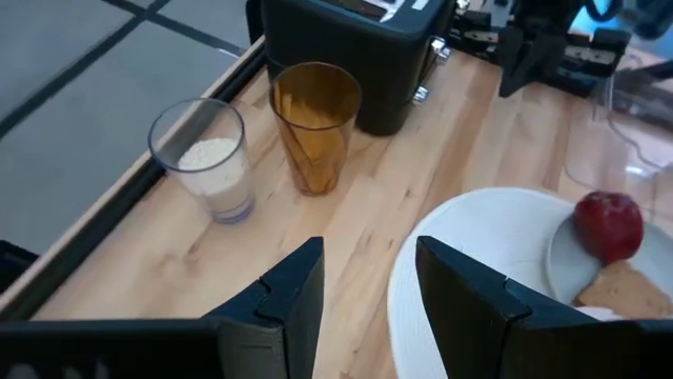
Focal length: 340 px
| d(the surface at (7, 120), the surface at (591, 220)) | 210.7 centimeters |
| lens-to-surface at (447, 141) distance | 53.1 centimeters |
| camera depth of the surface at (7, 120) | 149.1 centimeters |
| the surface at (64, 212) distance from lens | 130.6 centimeters |
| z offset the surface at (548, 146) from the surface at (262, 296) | 47.3 centimeters |
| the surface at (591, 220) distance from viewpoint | 40.8 centimeters |
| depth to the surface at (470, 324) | 7.1 centimeters |
